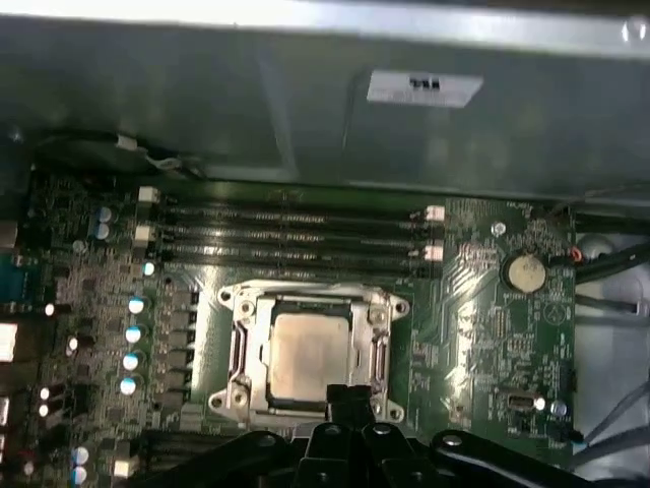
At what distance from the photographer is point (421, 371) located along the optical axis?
0.215 m

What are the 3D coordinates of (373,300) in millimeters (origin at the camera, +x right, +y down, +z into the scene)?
(27, 27, 214)

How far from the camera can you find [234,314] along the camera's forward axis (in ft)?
0.693

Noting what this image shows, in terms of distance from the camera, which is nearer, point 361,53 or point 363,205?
point 361,53

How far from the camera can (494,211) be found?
8.78 inches

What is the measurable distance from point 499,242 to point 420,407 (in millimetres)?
99

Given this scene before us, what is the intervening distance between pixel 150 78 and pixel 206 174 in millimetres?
100

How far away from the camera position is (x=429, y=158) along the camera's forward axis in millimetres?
172

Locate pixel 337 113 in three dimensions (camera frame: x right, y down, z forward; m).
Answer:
(0.005, -0.045, 0.134)

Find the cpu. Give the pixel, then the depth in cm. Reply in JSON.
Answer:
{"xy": [310, 355], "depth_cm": 20.6}

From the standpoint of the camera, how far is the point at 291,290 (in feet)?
0.705

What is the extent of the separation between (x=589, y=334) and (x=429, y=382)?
0.102 m

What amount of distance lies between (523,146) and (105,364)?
22.5 centimetres

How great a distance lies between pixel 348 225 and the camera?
22.0 cm

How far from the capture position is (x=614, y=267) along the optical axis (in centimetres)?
22.9

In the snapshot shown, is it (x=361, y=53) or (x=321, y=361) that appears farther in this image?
(x=321, y=361)

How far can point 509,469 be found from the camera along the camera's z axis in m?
0.095

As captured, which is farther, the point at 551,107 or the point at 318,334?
the point at 318,334
